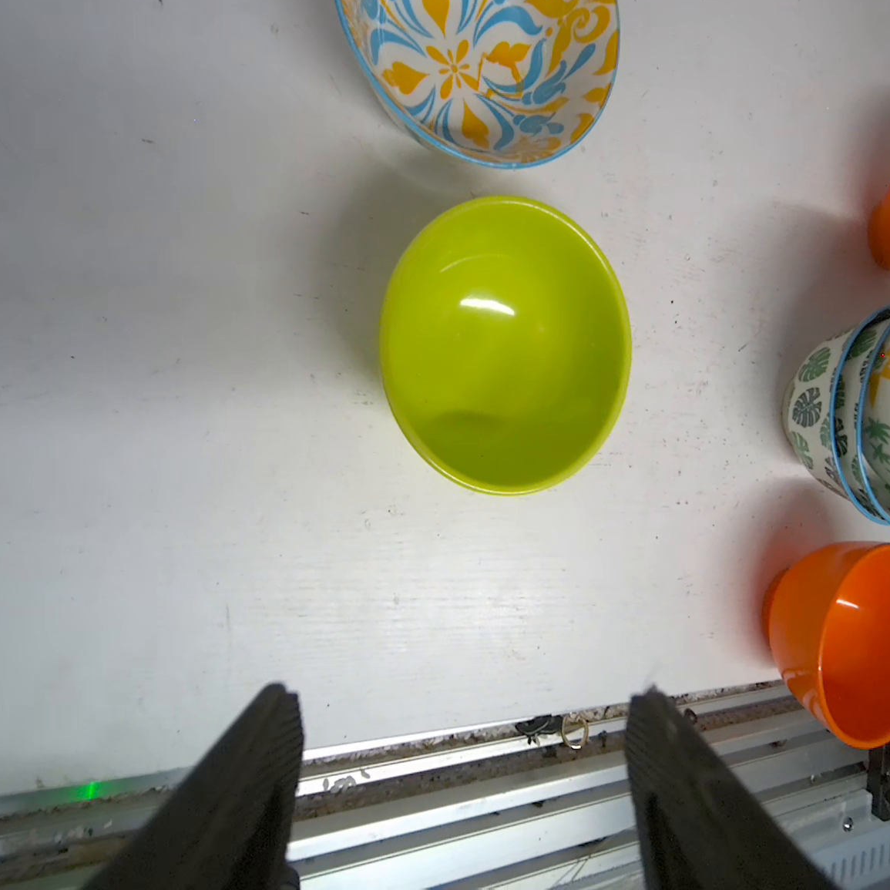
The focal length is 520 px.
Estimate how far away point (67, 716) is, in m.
0.208
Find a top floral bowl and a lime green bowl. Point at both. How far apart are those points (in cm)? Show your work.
Top floral bowl: pixel (485, 47), depth ≈ 25.2 cm
Lime green bowl: pixel (505, 333), depth ≈ 25.3 cm
Gap in the image plane ≈ 13.1 cm
Depth gap = 25.3 - 25.2 = 0.1 cm
Total distance = √(gap in the image plane² + depth gap²) = √(13.1² + 0.1²) = 13.1 cm
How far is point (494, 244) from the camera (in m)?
0.226
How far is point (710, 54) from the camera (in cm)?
30.9
